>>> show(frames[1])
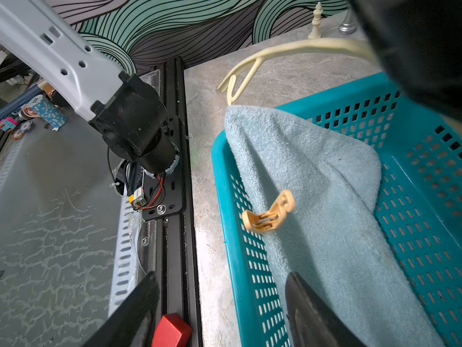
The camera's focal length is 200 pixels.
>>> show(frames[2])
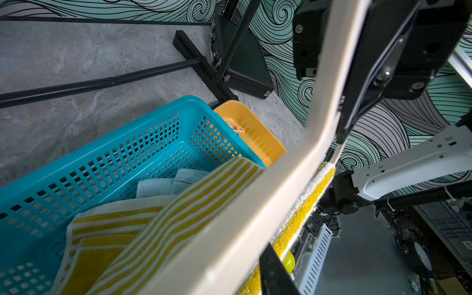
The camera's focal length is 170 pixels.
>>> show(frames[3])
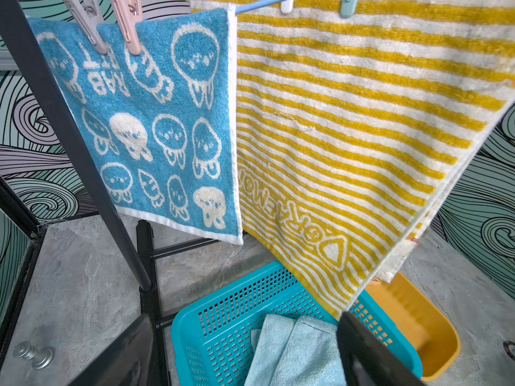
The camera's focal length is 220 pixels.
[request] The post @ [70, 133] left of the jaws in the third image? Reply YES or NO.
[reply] YES
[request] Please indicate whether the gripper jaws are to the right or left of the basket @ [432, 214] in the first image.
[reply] left
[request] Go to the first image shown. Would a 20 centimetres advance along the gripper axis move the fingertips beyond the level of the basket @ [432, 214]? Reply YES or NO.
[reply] YES
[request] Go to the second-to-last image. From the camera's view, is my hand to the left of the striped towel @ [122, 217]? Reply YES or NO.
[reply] NO
